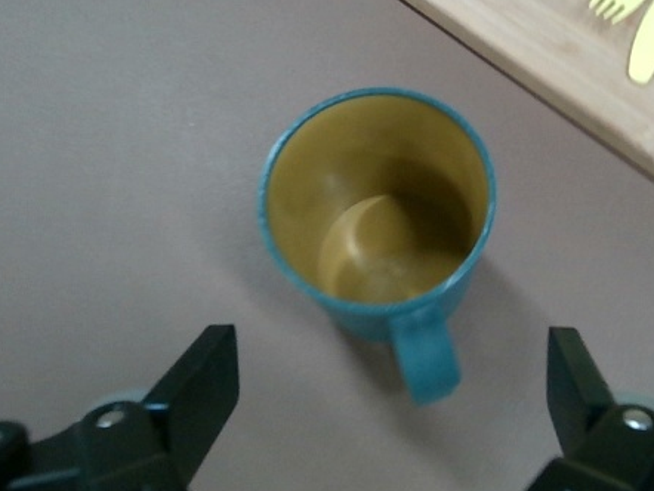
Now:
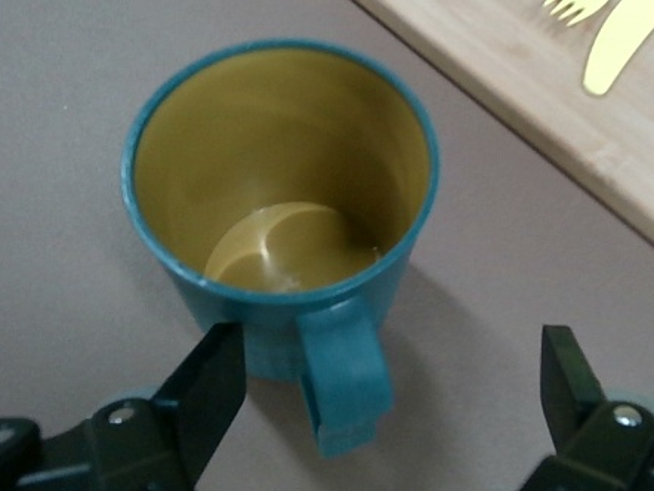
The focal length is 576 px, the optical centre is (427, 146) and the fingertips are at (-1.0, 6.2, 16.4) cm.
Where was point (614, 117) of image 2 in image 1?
out of view
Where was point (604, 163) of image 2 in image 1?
[650, 143]
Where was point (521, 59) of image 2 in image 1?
[571, 56]
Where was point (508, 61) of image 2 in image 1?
[559, 58]
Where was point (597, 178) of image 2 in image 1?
[644, 156]
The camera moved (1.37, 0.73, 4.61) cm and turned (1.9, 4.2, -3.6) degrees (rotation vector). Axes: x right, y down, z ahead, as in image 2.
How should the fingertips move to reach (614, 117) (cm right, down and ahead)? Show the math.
Same point in image 1: out of view, so can't triangulate
Estimated depth ~ 27.0 cm
Right of the camera = (x - centre x) * depth / focal length = (614 - 427) * 27.0 / 576 = 8.8 cm
Down from the camera = (y - centre y) * depth / focal length = (117 - 146) * 27.0 / 576 = -1.4 cm
From the fingertips = (right, down, depth) - fingertips = (8.8, -1.4, 27.0) - (-1.0, 6.2, 16.4) = (9.8, -7.6, 10.6) cm
Between the fingers? no
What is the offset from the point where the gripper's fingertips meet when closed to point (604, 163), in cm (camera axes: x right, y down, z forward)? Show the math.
Same point in image 1: (650, 143)
Lens distortion: small
Corrected for the turn = (650, 143) rotated by (-1.9, -4.2, 3.6) degrees = (602, 174)
Disparity in y = 174 - 163 = 11 px
Pixels from centre = 174 - 146 = 28 px
Depth = (focal length * move down - pixels from centre * move ahead) / disparity = (576 * 0.73 - 28 * 4.61) / 11 = (420.48 - 129.08) / 11 = 291.4 / 11 = 26.5 cm
Right of the camera = (x - centre x) * depth / focal length = (604 - 427) * 26.5 / 576 = 8.1 cm
Down from the camera = (y - centre y) * depth / focal length = (163 - 146) * 26.5 / 576 = 0.8 cm
From the fingertips = (right, down, depth) - fingertips = (8.1, 0.8, 26.5) - (-1.0, 6.2, 16.4) = (9.1, -5.4, 10.1) cm
Between the fingers? no
